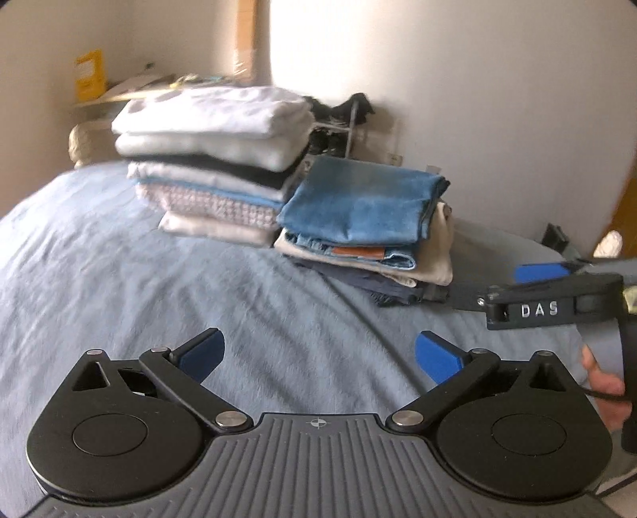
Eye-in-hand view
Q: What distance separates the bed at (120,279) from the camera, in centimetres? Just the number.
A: 38.1
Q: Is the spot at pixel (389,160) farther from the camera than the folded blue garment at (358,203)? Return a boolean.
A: True
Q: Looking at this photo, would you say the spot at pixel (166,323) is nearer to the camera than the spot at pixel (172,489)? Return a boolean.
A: False
